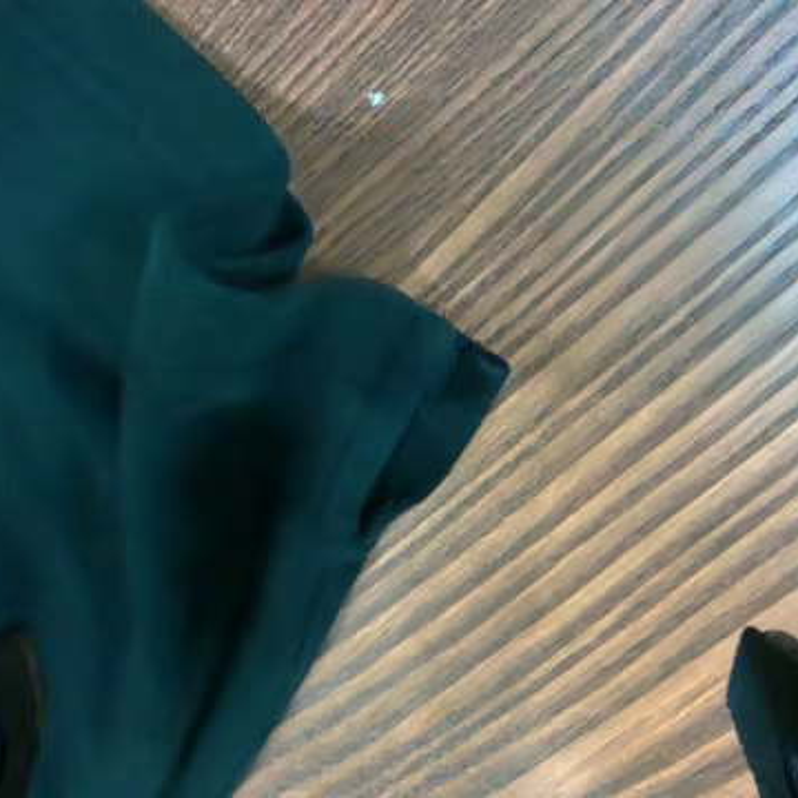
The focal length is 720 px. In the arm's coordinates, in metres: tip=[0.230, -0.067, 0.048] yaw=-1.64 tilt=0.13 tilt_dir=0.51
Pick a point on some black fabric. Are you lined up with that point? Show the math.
Black fabric: pixel (67, 428)
Spot straight below the gripper: (424, 481)
Gap right in the image: about -0.078 m
Gap up in the image: about 0.008 m
Image right, in the arm's axes = (cos(yaw), sin(yaw)) = (cos(-1.64), sin(-1.64)) = (-0.069, -0.998)
Image up, in the arm's axes = (-sin(yaw), cos(yaw)) = (0.998, -0.069)
Move = gap right * image right + gap up * image up = -0.078 * (-0.069, -0.998) + 0.008 * (0.998, -0.069) = (0.013, 0.077) m
Target = tip + move = (0.230, -0.067) + (0.013, 0.077) = (0.243, 0.010) m
Length of the move = sqrt(0.013^2 + 0.077^2) = 0.078 m
Lined up (within 0.02 m)? 0.078 >= 0.02, so no
